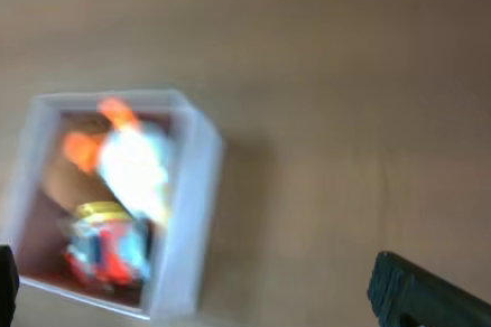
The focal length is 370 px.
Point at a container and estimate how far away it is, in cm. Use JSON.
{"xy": [33, 213], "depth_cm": 40.6}
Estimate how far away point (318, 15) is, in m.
0.411
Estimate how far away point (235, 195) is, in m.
0.380
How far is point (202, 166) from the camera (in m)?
0.382
